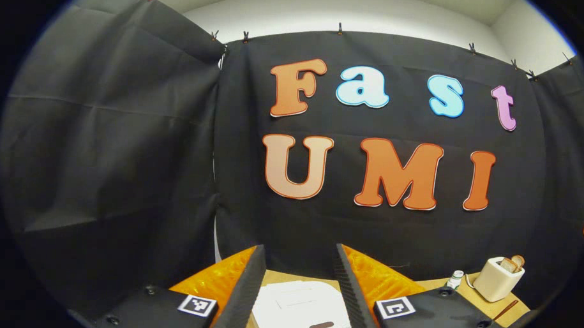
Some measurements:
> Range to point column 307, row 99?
~863 millimetres.
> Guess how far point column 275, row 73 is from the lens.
~894 millimetres.
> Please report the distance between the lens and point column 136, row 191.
~578 millimetres.
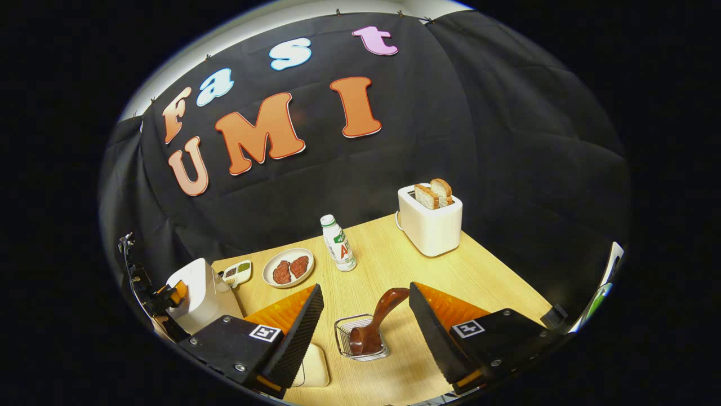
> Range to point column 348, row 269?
~482 millimetres.
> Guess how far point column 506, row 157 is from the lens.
~576 millimetres.
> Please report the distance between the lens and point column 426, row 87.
~591 millimetres.
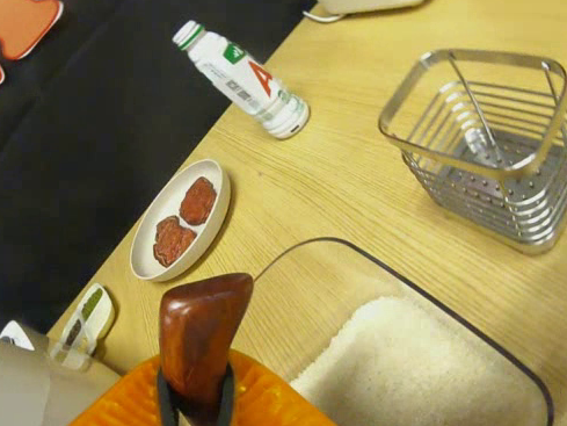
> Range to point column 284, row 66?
~566 millimetres.
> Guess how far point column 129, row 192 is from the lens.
~728 millimetres.
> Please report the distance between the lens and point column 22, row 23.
~469 millimetres.
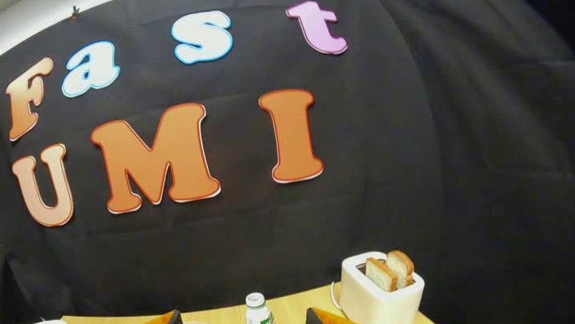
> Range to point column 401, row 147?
~819 millimetres.
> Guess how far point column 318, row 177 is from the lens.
~763 millimetres.
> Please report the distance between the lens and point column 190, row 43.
~685 millimetres.
